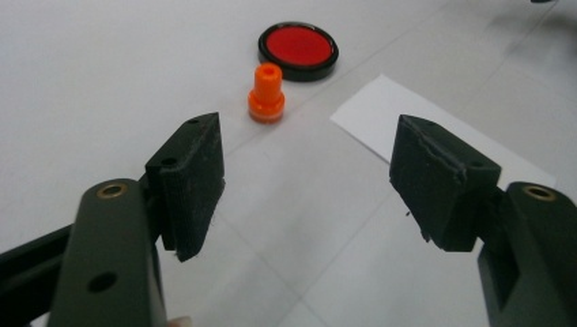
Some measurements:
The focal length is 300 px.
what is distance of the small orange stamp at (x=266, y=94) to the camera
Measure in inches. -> ~7.6 inches.
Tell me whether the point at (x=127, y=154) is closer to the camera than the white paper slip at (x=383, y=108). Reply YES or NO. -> YES.
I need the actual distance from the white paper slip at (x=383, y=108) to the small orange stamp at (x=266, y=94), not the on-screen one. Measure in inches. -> ~3.8 inches.
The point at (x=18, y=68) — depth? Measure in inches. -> ~8.3 inches.
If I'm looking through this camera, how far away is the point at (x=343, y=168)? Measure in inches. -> ~7.6 inches.
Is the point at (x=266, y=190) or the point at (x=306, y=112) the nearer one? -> The point at (x=266, y=190).
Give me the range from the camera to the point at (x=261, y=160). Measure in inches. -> ~7.4 inches.
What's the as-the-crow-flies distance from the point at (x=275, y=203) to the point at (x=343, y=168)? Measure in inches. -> ~2.1 inches.
